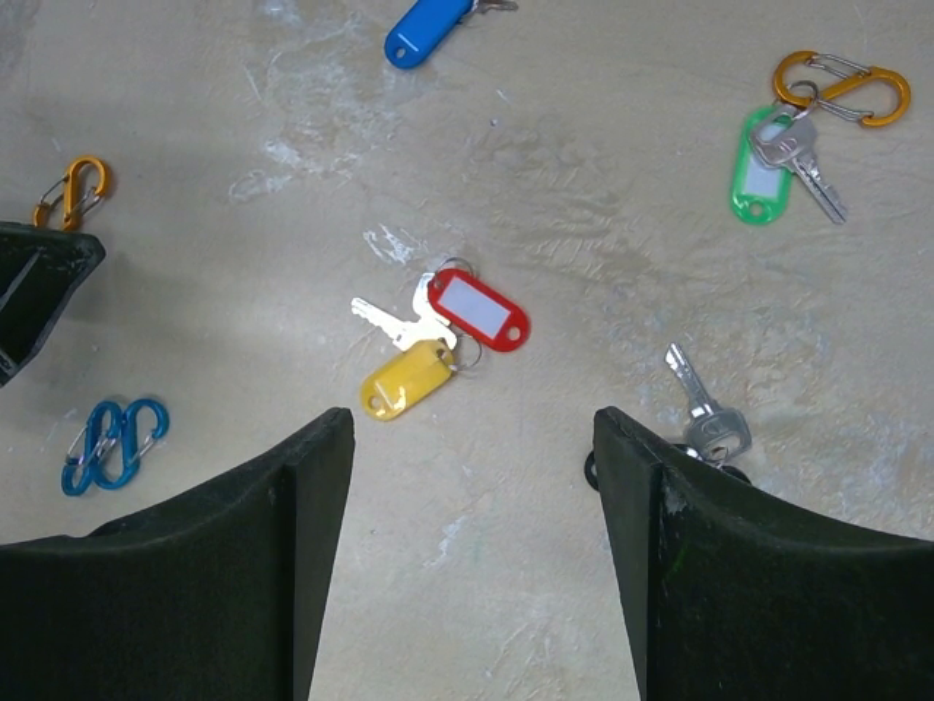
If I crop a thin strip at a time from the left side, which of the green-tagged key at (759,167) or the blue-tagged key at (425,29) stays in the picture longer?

the green-tagged key

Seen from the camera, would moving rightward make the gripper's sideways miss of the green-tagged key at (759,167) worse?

no

